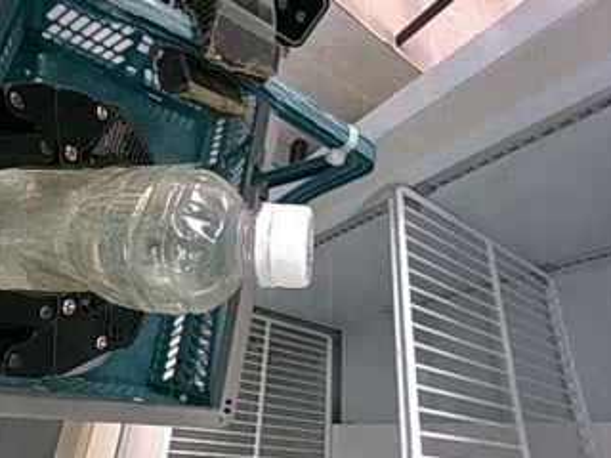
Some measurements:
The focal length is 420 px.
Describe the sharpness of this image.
The image is a little soft and grainy, with fine details blurred.
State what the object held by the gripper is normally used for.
holding drinks
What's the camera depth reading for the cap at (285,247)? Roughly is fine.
14 cm
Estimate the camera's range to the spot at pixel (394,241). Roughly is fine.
39 cm
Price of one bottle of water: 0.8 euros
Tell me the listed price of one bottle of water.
One bottle of water is listed at 0.8 euros.
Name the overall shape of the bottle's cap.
a short cylinder
